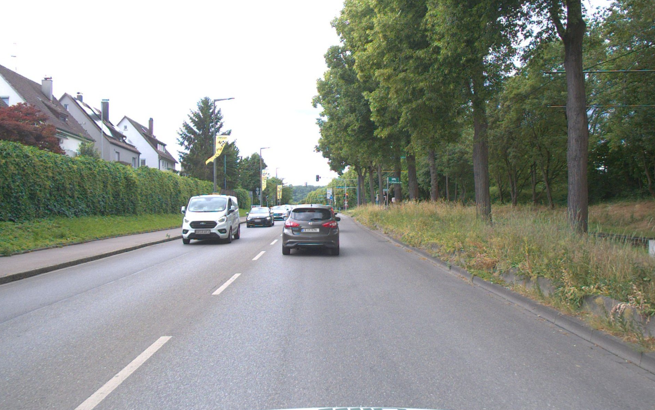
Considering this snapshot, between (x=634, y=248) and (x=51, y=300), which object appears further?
(x=51, y=300)

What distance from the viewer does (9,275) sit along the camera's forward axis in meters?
12.6

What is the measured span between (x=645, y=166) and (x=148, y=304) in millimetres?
37562

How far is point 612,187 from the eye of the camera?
42.2 metres

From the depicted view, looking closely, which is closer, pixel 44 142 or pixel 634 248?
pixel 634 248

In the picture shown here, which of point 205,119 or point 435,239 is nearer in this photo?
point 435,239

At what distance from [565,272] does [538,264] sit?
1.37 metres

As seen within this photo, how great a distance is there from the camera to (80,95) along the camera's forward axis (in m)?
65.4

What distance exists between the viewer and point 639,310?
21.0 feet

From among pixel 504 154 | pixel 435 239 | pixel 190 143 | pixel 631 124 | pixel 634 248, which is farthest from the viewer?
pixel 190 143

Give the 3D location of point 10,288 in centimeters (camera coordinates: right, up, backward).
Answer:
(-646, -162, -1146)

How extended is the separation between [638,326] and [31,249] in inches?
709

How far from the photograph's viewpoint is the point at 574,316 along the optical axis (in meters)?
7.18

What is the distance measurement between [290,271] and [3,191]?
1354 centimetres

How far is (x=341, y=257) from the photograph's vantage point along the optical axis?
16.8 metres

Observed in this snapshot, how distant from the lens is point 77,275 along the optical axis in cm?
1355

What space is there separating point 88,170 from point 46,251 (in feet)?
32.8

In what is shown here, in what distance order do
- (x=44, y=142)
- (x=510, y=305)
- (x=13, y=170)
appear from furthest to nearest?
(x=44, y=142), (x=13, y=170), (x=510, y=305)

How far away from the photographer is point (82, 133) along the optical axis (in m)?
55.4

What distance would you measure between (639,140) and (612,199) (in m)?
10.6

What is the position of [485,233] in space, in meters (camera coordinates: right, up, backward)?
(4.17, -0.71, -14.67)

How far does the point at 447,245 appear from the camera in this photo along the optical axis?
52.6 feet

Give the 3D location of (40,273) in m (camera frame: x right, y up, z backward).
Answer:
(-6.94, -1.58, -13.58)
